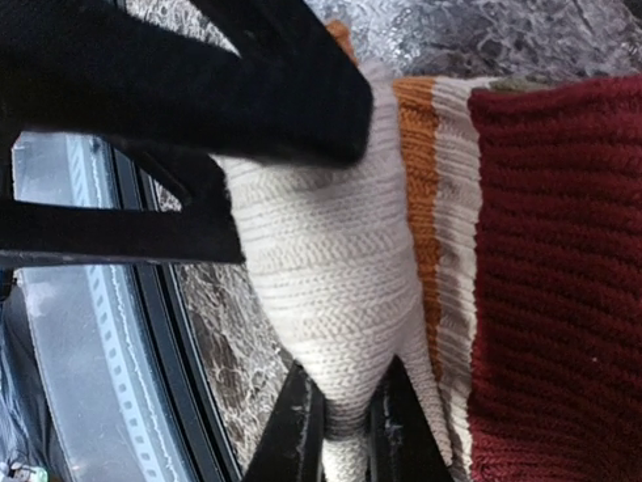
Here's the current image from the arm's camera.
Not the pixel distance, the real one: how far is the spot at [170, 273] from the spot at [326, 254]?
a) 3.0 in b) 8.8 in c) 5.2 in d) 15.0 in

c)

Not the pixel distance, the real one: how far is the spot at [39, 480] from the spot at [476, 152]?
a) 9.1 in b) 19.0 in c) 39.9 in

c)

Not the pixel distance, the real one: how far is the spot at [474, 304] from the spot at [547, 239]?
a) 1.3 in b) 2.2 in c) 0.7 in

c)

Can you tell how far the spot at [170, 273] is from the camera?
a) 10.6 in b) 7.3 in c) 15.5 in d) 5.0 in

b)

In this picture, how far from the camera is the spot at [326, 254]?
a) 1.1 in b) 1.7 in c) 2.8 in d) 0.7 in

c)

